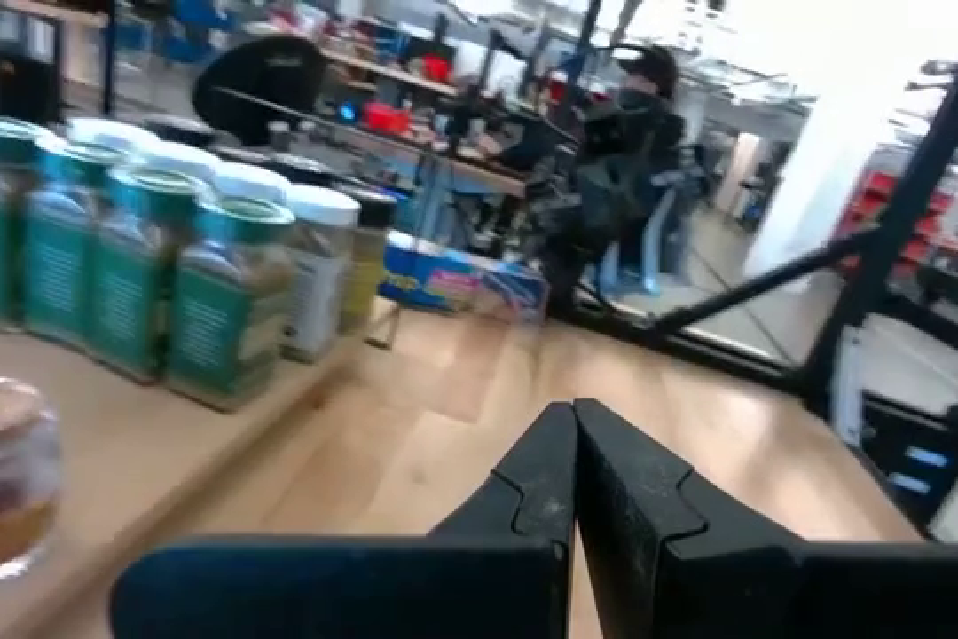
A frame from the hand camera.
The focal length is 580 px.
| width of the green-lidded cylindrical spice jar located at (142,233) in scene (inches) | 1.6 |
| the green-lidded cylindrical spice jar located at (142,233) range from camera (inches) | 11.3 |
| length of the green-lidded cylindrical spice jar located at (142,233) (inches) | 4.3 |
| direct distance the green lid located at (240,220)–the green-lidded cylindrical spice jar located at (142,233) (inches) | 2.0 |
| physical length of the green lid located at (240,220) (inches) | 1.7 |
